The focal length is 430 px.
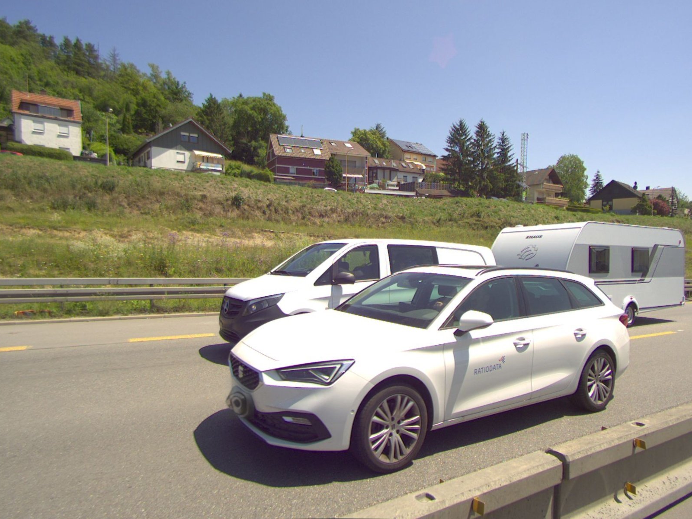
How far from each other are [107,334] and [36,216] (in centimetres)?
2564

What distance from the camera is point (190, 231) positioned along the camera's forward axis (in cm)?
3389

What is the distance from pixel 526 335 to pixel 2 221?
104ft

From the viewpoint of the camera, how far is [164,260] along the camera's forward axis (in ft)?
52.0

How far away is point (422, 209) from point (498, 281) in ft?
164

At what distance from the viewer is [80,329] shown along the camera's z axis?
8.28 m

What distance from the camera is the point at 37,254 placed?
14.2 m

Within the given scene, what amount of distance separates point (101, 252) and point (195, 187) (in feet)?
85.4

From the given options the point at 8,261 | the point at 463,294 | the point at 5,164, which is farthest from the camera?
the point at 5,164

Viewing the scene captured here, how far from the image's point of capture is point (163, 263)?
1584cm

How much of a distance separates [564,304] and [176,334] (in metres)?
6.67

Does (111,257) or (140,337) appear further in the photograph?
(111,257)

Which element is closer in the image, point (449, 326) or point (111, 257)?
point (449, 326)

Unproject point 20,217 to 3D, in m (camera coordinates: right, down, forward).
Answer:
(-20.66, -2.57, 26.90)

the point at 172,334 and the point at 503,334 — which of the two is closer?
the point at 503,334

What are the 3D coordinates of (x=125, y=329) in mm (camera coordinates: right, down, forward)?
(-4426, 1342, 8499)

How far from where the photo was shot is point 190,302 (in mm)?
12152

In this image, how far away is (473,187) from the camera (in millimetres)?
80063

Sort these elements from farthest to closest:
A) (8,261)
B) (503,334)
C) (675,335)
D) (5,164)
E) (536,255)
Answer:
(5,164) → (8,261) → (536,255) → (675,335) → (503,334)

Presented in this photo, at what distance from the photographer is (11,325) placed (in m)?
8.80

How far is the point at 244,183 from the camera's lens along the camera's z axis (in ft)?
147

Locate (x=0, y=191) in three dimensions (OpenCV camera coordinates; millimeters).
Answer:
(-24037, -4512, 29455)

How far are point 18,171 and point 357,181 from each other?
51.9 metres
